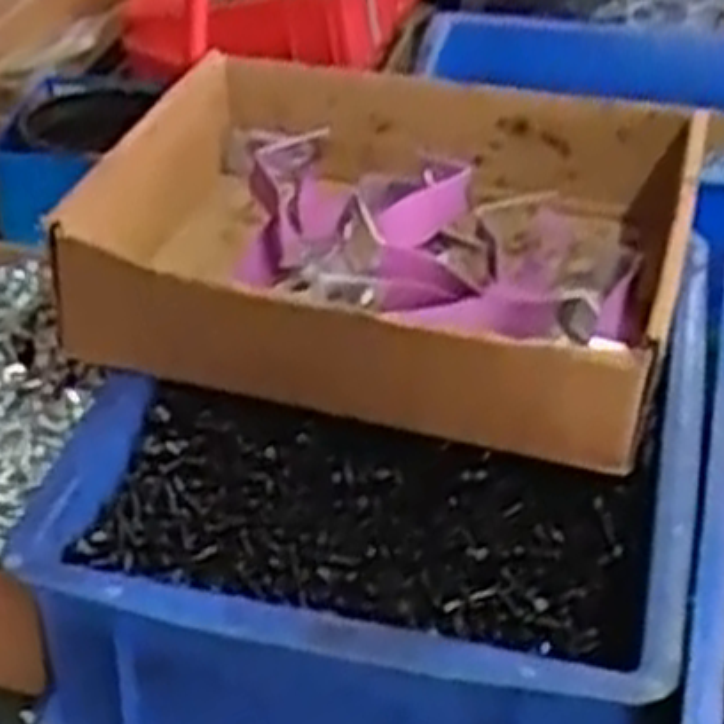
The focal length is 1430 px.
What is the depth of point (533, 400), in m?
0.524
